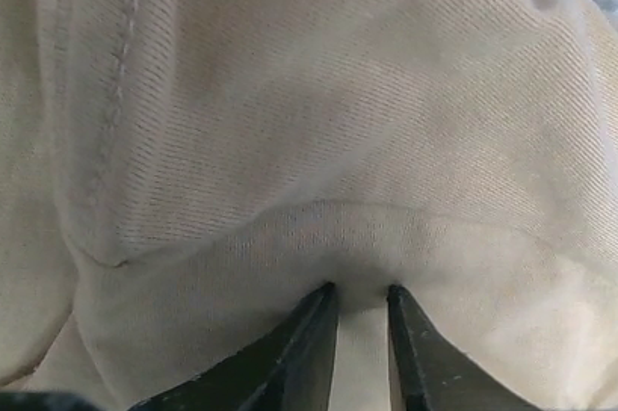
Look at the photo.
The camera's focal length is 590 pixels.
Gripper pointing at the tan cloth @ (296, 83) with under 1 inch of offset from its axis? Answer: no
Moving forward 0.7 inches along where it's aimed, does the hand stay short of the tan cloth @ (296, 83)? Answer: no
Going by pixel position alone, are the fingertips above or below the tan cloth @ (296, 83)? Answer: below
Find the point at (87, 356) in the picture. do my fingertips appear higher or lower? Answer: higher
